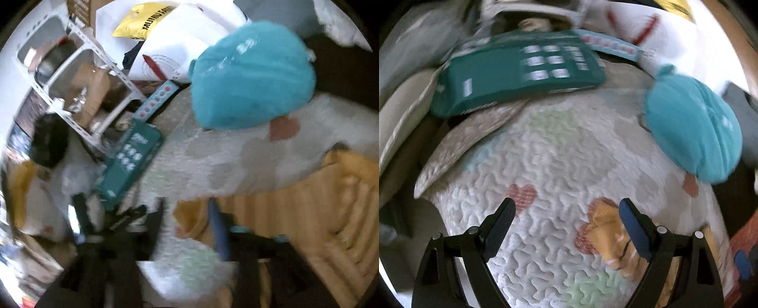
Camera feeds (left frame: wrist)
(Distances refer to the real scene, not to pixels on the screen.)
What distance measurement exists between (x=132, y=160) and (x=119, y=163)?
5.9cm

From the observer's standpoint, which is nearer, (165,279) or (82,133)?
(165,279)

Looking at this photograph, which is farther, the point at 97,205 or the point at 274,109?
the point at 97,205

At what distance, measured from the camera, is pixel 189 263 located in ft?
0.78

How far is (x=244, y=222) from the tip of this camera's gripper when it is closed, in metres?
0.16

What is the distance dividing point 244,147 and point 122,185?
14.91 inches

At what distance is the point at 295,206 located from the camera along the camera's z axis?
186 millimetres

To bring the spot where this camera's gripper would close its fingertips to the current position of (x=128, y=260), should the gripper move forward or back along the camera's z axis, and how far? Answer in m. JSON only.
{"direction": "back", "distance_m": 0.075}

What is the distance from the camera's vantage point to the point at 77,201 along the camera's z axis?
0.617ft

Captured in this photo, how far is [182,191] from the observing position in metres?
0.36

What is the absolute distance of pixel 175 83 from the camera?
0.51 meters

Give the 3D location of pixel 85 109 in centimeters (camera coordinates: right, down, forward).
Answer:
(-47.7, -24.9, 52.4)

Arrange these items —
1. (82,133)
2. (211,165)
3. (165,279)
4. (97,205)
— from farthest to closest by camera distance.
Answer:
(82,133)
(97,205)
(211,165)
(165,279)

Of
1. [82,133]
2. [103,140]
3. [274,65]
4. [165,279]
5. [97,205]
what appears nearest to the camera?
[274,65]

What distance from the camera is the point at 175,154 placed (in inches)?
17.51

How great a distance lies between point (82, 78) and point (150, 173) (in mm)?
583

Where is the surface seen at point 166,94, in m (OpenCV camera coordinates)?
(-0.079, -0.257, 0.506)

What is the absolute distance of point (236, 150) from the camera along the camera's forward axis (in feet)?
1.08

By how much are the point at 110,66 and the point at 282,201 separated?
766mm

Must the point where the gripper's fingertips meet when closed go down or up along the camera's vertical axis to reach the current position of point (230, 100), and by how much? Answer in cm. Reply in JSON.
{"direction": "up", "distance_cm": 17.1}

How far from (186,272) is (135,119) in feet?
1.70

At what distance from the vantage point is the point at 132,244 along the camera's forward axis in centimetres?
6.7

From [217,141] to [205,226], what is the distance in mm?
218

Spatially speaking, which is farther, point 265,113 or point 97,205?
point 97,205

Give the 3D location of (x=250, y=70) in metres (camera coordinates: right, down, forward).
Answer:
(0.130, -0.187, 0.232)

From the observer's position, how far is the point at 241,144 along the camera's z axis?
32.6 cm

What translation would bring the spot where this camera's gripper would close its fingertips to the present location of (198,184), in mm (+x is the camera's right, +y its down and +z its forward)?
(26, 17, 211)
